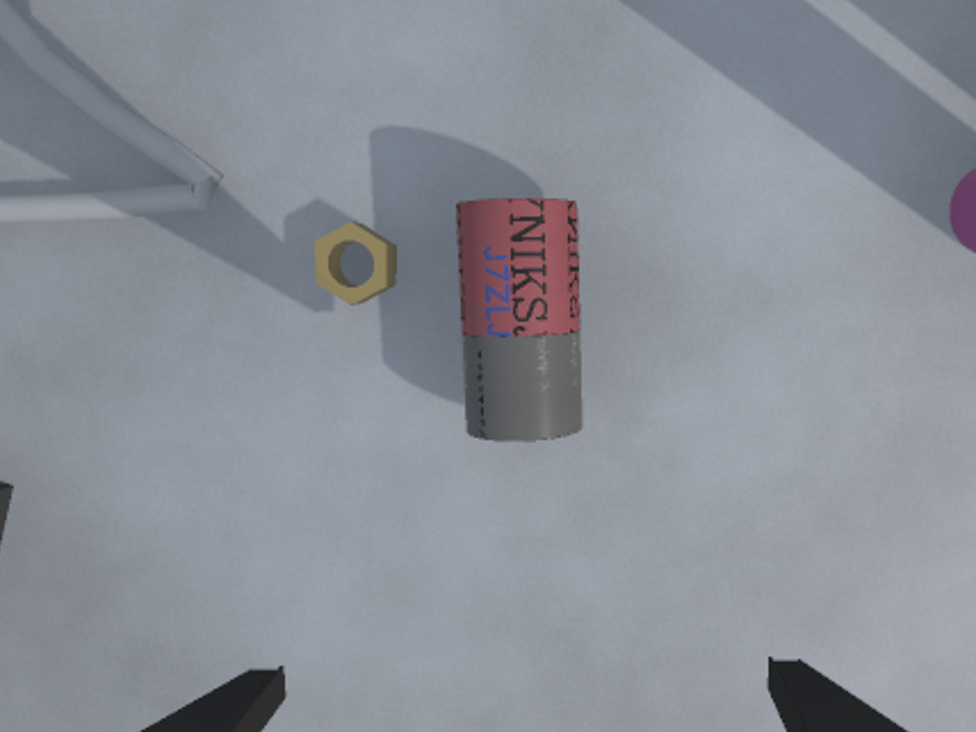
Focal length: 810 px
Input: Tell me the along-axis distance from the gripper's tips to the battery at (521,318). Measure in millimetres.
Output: 53 mm
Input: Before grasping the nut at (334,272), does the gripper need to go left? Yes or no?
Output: yes
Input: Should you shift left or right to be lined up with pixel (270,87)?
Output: left
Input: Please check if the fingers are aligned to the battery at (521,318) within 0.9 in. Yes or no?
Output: no
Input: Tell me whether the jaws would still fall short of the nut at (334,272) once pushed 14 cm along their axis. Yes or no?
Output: no
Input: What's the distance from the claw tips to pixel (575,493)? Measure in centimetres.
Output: 8.0 cm
